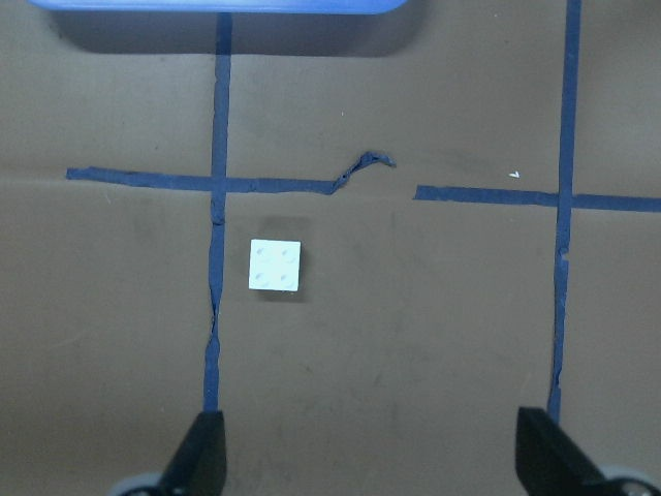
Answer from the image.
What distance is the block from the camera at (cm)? 31.1 centimeters
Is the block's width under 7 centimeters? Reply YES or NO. YES
